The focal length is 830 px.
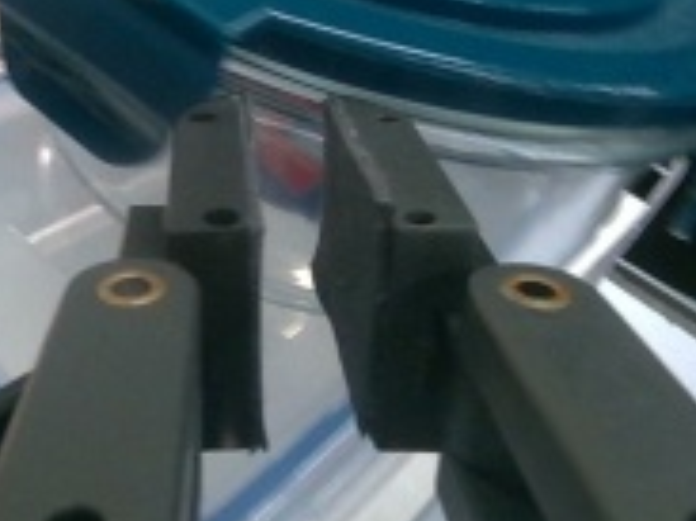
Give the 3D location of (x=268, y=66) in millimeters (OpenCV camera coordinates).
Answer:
(-12, -28, 117)

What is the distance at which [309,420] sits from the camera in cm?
15.0

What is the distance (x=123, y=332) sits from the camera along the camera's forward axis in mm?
65

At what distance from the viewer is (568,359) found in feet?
0.23

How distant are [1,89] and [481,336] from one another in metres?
0.15

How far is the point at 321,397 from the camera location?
15.5 centimetres

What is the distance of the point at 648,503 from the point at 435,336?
0.03m

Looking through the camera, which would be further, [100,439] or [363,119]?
[363,119]

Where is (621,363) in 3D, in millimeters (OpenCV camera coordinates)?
(21, 8, 70)

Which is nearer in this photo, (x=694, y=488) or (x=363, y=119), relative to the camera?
(x=694, y=488)

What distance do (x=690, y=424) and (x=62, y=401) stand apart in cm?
4.4

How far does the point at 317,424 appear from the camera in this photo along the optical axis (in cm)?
15.0

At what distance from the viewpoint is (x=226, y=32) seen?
0.11m

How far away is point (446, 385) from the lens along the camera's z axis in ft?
0.28

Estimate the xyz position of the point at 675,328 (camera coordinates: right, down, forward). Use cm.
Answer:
(23.1, 4.7, 63.8)

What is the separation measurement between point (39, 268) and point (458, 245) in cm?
10.0

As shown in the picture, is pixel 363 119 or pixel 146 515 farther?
pixel 363 119

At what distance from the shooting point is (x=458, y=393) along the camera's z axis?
0.08m

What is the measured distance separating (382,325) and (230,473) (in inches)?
2.53

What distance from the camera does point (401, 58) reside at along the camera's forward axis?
0.405ft

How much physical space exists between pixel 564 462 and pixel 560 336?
14 millimetres
